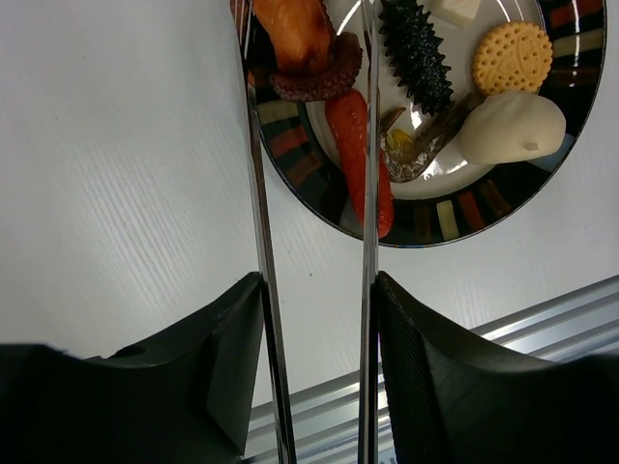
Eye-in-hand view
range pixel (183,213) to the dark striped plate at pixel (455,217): 19cm.
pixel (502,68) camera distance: 24cm.
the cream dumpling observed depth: 21cm.
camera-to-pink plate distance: Pink plate not visible.
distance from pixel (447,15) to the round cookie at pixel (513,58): 5cm.
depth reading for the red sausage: 23cm.
